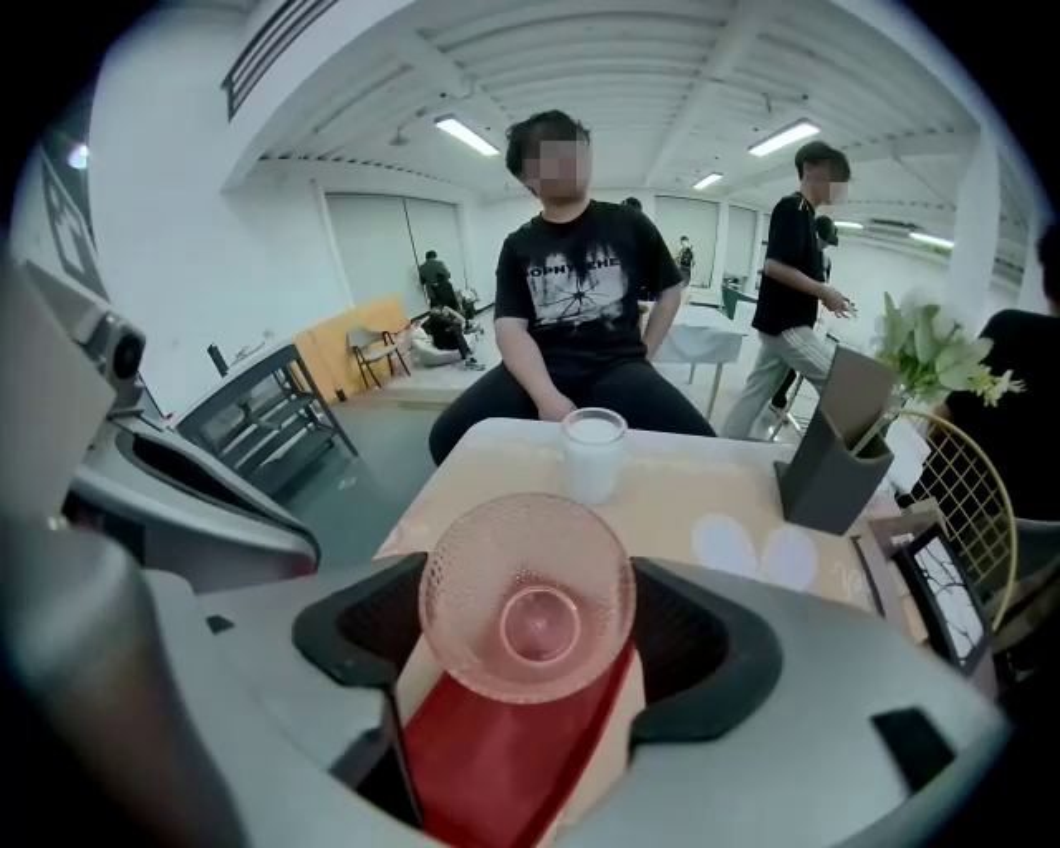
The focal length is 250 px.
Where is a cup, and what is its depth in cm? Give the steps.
Pixel: (593, 434)
Endpoints: (565, 457), (621, 457)
Apparent size = 621 − 565 = 56 px
Physical size ≈ 4.6 cm
Depth = focal length × physical size ÷ apparent size = 250 × 4.6 ÷ 56 = 20.5 cm
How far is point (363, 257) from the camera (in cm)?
243.3
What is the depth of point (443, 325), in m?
2.90
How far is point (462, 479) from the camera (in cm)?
27.2
